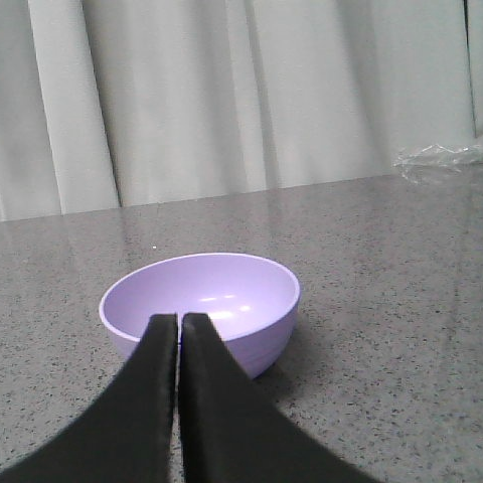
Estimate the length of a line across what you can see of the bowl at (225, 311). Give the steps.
Actual size ≈ 13.2 cm
Opposite edges: (105, 292), (295, 323)
Size in the image = √((295 − 105)² + (323 − 292)²) = 193 px
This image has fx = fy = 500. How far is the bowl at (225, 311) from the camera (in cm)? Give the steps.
Depth = focal length × actual size / size in the image = 500 × 13.2 / 193 = 34.2 cm
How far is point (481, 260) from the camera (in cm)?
45.7
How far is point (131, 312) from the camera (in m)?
0.364
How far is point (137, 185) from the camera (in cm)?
80.1
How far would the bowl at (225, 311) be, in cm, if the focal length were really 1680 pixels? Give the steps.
Depth = focal length × actual size / size in the image = 1680 × 13.2 / 193 = 114.9 cm
